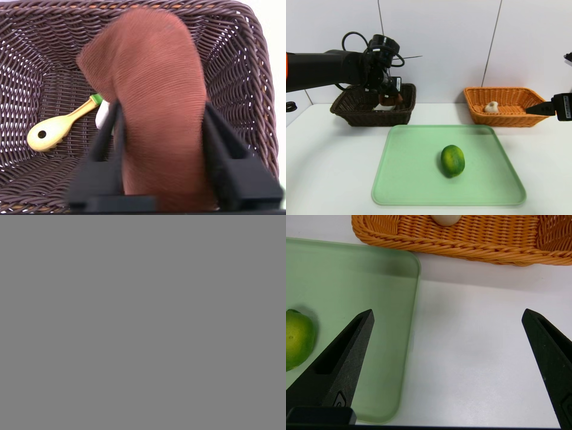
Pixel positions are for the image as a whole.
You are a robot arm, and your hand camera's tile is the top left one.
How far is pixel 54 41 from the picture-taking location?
9.20 inches

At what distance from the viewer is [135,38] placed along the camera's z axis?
103 mm

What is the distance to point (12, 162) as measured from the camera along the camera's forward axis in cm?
22.3

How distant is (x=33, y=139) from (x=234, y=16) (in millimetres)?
261

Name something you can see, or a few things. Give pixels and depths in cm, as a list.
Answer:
- yellow-handled brush (50,131): 24.0 cm

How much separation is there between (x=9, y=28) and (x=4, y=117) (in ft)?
0.33

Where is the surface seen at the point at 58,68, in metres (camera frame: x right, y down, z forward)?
(-0.122, -0.057, 0.280)

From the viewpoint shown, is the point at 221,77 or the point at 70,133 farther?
the point at 70,133

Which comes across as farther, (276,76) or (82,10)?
(276,76)

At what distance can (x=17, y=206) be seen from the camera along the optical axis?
0.16m

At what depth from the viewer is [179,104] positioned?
0.09 meters

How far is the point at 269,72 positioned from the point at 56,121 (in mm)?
242

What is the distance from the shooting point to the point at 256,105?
16.6 centimetres

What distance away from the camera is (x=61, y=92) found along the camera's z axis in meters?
0.27

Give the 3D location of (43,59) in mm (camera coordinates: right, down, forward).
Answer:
(-137, -66, 264)

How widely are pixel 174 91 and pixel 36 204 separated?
152 millimetres

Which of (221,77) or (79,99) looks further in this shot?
(79,99)

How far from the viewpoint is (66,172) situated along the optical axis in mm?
220
